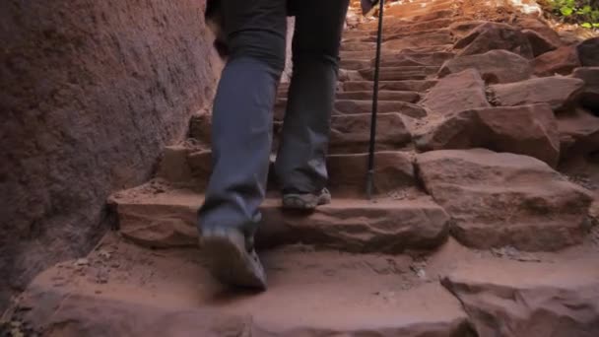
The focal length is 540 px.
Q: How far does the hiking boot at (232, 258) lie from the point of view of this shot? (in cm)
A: about 151.8 centimeters
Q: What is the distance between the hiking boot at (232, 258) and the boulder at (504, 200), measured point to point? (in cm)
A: about 100.3 centimeters
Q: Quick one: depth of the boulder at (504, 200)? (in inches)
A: about 75.4 inches
